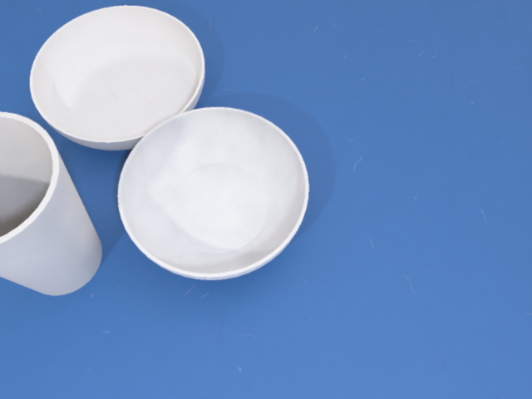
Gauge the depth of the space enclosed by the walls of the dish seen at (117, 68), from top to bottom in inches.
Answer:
Approx. 0.8 inches.
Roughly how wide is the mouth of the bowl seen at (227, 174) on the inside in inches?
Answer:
Approx. 4.8 inches.
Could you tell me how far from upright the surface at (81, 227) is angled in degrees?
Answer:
Approx. 6°.
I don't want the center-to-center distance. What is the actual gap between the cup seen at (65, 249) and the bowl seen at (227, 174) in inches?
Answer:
Approx. 0.7 inches.
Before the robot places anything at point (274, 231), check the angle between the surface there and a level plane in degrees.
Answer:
Approx. 36°.
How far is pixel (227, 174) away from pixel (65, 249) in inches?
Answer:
Approx. 5.2 inches.
